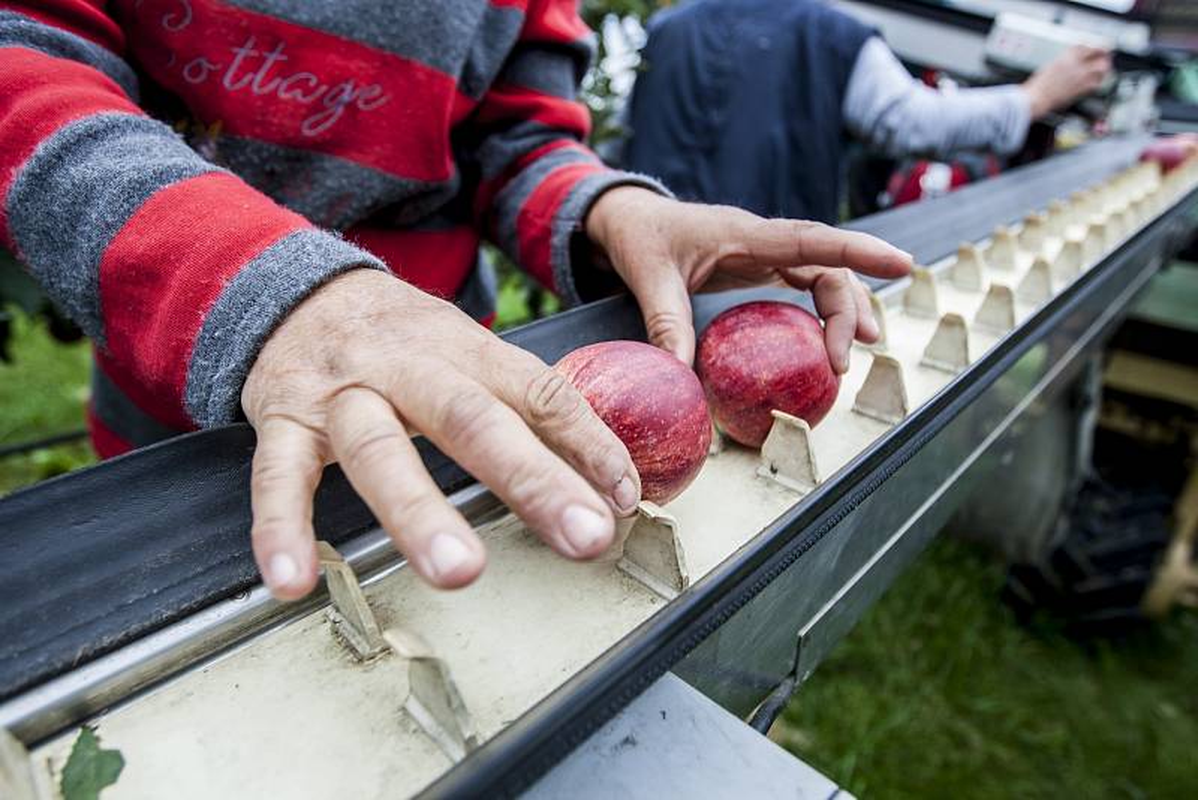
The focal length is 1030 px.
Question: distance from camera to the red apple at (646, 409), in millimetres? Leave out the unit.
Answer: 470

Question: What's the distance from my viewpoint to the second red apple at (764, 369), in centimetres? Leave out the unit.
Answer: 53.0

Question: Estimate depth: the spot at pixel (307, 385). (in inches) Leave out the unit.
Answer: 15.1

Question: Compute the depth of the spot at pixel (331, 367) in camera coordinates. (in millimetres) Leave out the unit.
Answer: 383

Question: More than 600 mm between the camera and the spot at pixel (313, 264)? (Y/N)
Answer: N

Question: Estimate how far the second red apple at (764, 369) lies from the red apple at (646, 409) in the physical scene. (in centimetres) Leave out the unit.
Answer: 9.0

